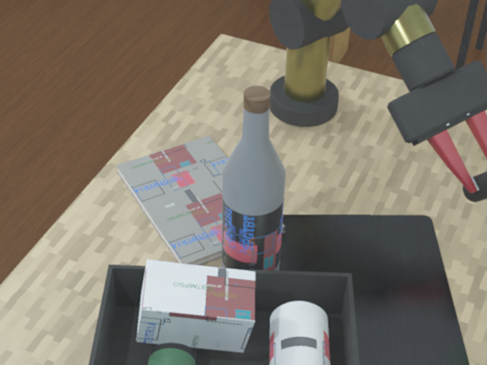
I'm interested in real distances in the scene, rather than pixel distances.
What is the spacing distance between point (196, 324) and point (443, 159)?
40.4 cm

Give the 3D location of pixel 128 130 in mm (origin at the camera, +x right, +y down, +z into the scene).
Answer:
(-375, -171, 2814)

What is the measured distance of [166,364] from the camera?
0.976 metres

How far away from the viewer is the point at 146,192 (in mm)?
1252

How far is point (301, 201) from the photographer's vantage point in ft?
4.150

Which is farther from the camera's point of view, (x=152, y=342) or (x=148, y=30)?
(x=148, y=30)

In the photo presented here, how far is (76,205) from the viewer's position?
1249mm

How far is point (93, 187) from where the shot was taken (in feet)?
4.197

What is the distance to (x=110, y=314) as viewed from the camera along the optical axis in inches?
41.57

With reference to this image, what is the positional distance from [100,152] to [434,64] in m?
1.761

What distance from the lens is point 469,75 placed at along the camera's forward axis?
114.4cm

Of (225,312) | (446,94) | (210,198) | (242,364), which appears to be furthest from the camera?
(210,198)

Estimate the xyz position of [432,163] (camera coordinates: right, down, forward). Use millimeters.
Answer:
(295, -30, 1338)

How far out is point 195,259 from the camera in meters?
1.154

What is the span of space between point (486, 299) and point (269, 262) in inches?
11.59

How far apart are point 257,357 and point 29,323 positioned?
292mm

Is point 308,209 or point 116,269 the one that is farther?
point 308,209
